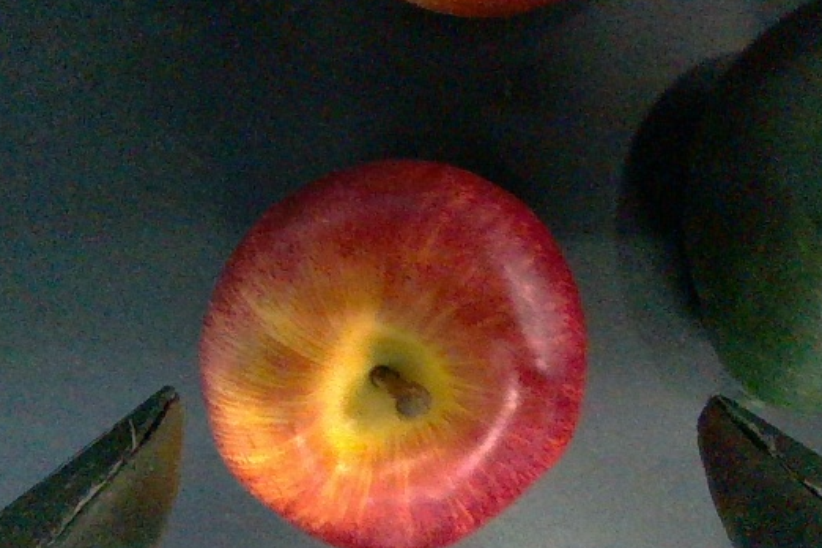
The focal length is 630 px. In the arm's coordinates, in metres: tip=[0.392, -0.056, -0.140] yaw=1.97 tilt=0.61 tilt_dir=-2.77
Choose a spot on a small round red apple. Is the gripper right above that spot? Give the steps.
Small round red apple: at (392, 355)
Where the gripper would land: (434, 409)
Gap right in the image ~ -0.007 m
Gap up in the image ~ 0.009 m
Image right, in the arm's axes = (cos(yaw), sin(yaw)) = (cos(1.97), sin(1.97)) = (-0.389, 0.921)
Image up, in the arm's axes = (-sin(yaw), cos(yaw)) = (-0.921, -0.389)
Move = gap right * image right + gap up * image up = -0.007 * (-0.389, 0.921) + 0.009 * (-0.921, -0.389) = (-0.006, -0.010) m
Goal = tip + move = (0.392, -0.056) + (-0.006, -0.010) = (0.386, -0.066) m
Distance to move = sqrt((-0.006)**2 + (-0.010)**2) = 0.012 m
Lined up (within 0.02 m)? 0.012 < 0.02, so yes
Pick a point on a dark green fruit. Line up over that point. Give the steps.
Dark green fruit: at (799, 203)
Where the gripper would land: (434, 409)
Gap right in the image ~ 0.074 m
Gap up in the image ~ 0.040 m
Image right, in the arm's axes = (cos(yaw), sin(yaw)) = (cos(1.97), sin(1.97)) = (-0.389, 0.921)
Image up, in the arm's axes = (-sin(yaw), cos(yaw)) = (-0.921, -0.389)
Move = gap right * image right + gap up * image up = 0.074 * (-0.389, 0.921) + 0.040 * (-0.921, -0.389) = (-0.066, 0.053) m
Goal = tip + move = (0.392, -0.056) + (-0.066, 0.053) = (0.326, -0.003) m
Distance to move = sqrt((-0.066)**2 + 0.053**2) = 0.085 m
Lined up to begin with (within 0.02 m)? 0.085 >= 0.02, so no
